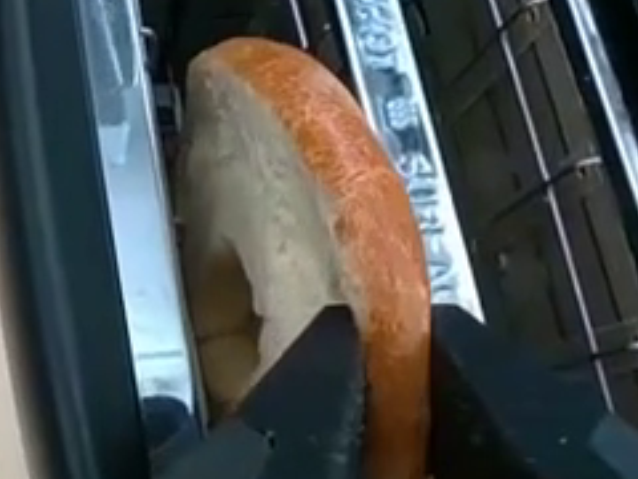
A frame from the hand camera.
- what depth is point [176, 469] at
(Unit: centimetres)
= 6.5
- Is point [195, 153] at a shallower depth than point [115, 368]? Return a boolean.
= false
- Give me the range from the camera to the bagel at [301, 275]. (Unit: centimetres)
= 11.8
